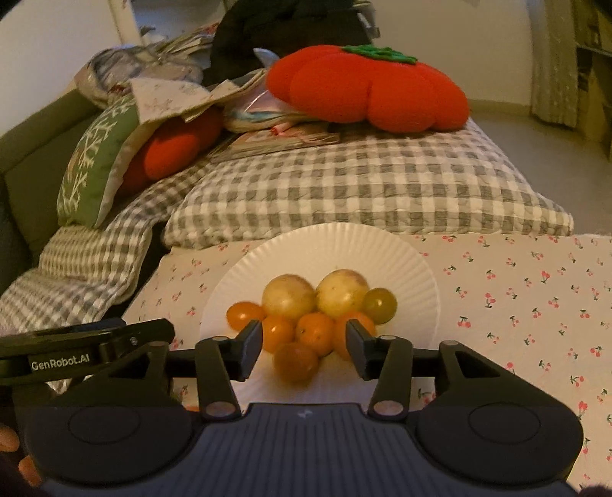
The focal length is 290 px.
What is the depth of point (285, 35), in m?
0.815
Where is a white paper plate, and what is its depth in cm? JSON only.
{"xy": [329, 237], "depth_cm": 30.6}
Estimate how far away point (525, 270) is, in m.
0.247
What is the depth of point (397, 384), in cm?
6.7
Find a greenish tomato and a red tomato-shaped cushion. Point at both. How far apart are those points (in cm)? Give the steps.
Greenish tomato: at (379, 305), depth ≈ 21.6 cm
Red tomato-shaped cushion: at (367, 88), depth ≈ 34.6 cm
Difference across the image ≈ 28.1 cm
Depth difference = 34.6 - 21.6 = 13.0 cm
Total distance = √(difference across the image² + depth difference²) = √(28.1² + 13.0²) = 31.0 cm
